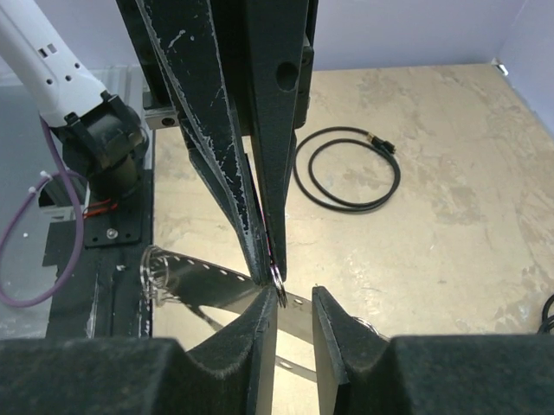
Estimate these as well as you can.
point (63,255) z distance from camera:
0.487 m
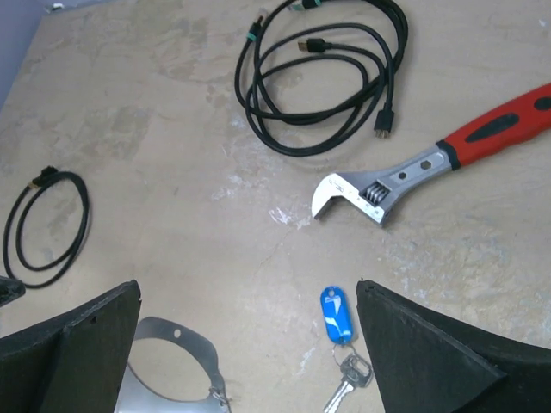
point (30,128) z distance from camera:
0.609 m
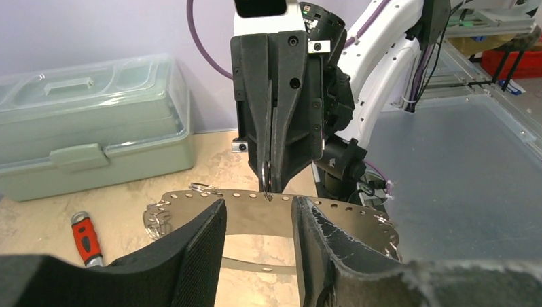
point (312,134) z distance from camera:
0.231 m
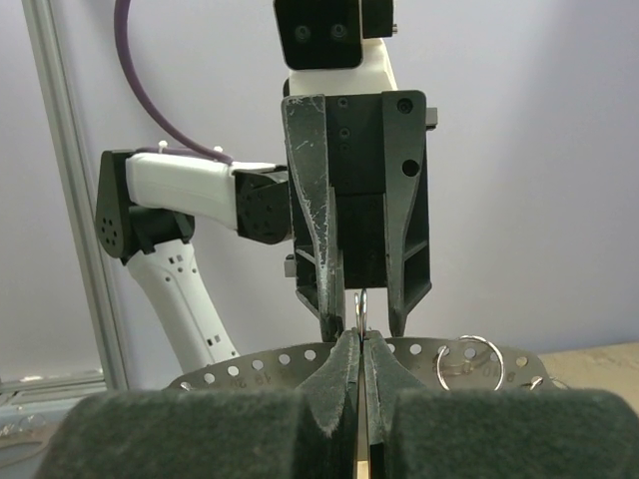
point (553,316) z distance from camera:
0.816 m
